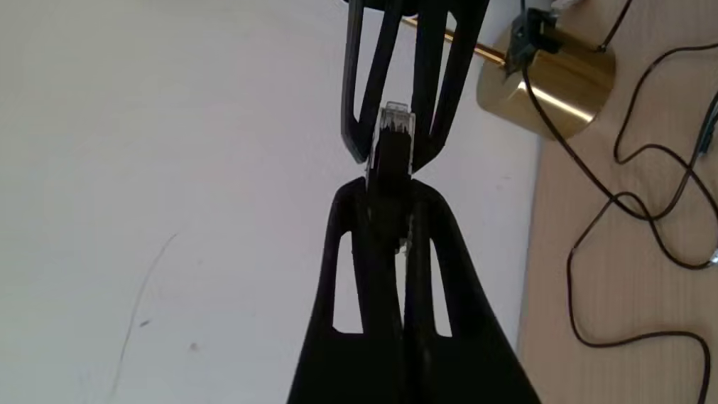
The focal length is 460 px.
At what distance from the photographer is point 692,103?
413 mm

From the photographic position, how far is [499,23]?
666mm

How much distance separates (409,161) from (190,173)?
37.7cm

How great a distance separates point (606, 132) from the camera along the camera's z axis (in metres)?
0.503

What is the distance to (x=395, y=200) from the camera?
12.1 centimetres

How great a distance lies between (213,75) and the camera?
50.2 cm

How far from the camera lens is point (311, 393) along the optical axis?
0.070 metres

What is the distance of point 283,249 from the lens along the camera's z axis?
1.519ft

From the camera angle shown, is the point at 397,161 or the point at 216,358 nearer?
the point at 397,161

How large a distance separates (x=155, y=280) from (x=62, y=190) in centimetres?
11.9

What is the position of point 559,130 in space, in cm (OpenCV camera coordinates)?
(23.2, -8.2, 54.2)

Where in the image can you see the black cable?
[389, 166]

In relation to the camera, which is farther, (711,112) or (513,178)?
(513,178)

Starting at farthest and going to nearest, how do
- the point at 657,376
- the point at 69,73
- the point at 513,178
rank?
the point at 513,178 > the point at 69,73 > the point at 657,376

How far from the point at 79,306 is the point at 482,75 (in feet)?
1.696

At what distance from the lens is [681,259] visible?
370 mm

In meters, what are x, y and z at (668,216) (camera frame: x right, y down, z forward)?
(0.263, 0.013, 0.395)

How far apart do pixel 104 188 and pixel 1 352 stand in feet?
0.521
